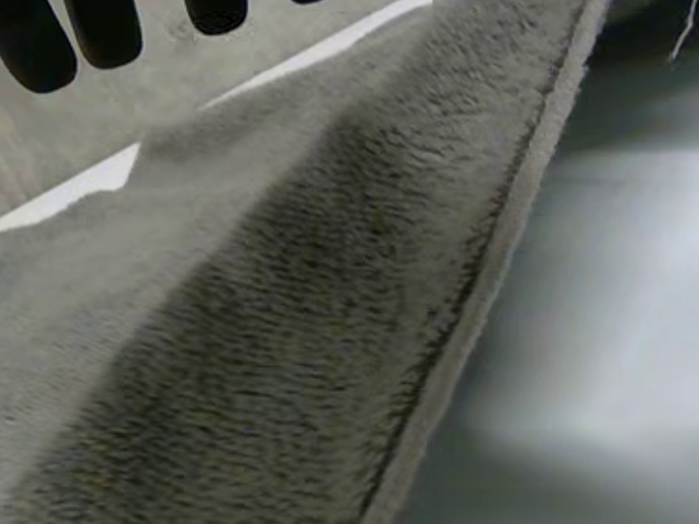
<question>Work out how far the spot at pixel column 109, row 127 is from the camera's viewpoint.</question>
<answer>about 0.674 m</answer>
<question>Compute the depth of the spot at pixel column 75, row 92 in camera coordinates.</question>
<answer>about 0.651 m</answer>
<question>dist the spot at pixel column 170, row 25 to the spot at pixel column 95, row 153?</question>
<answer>about 0.146 m</answer>
